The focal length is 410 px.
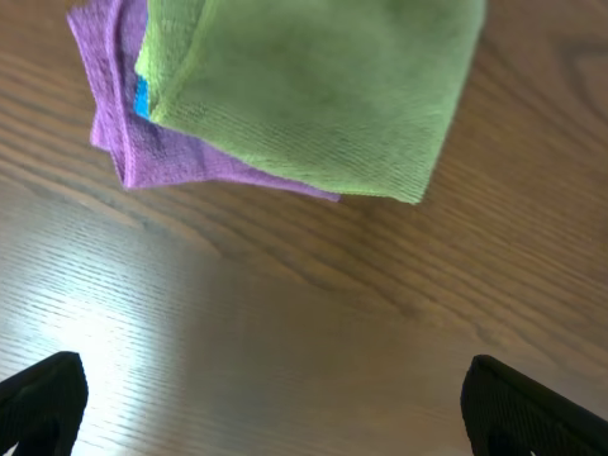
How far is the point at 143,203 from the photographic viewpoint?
284mm

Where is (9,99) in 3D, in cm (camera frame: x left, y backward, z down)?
(18.9, -24.7, -8.3)

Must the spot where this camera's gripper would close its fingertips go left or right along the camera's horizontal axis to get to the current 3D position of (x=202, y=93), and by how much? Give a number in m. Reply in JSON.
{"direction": "left", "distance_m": 0.032}

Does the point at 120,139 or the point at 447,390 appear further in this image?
the point at 447,390

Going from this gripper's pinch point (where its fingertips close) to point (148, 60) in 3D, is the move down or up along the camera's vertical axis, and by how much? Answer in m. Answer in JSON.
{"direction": "up", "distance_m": 0.103}

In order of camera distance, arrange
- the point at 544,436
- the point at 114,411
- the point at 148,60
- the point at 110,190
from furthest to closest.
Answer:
the point at 114,411
the point at 110,190
the point at 148,60
the point at 544,436

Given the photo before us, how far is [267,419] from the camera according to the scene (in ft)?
1.145

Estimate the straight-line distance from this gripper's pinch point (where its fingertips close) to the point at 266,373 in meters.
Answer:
0.260

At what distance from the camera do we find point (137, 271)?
29.3 centimetres

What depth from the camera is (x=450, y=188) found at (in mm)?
344

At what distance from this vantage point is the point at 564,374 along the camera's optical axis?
1.388 feet

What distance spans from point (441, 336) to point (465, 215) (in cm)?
10.9

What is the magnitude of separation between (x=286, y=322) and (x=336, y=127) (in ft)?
0.633

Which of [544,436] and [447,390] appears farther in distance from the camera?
[447,390]

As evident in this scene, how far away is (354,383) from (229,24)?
0.304 metres

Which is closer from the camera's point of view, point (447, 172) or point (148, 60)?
point (148, 60)

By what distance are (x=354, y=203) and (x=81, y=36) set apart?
21.3 cm

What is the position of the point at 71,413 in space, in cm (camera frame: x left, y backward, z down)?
(5.2, -8.7, 4.1)

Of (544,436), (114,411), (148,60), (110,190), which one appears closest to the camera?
(544,436)

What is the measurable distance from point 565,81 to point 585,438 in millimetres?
366

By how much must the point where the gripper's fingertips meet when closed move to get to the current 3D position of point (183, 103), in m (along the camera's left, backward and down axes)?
(0.039, -0.066, -0.084)

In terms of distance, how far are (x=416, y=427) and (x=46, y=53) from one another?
16.75 inches

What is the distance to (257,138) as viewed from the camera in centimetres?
17.6

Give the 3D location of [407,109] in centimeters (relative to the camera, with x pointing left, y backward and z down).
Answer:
(-4.7, -19.5, -5.5)

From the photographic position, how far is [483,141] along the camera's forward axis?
34.3 centimetres

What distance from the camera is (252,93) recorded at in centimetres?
16.9

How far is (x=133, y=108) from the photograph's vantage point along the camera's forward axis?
0.647 feet
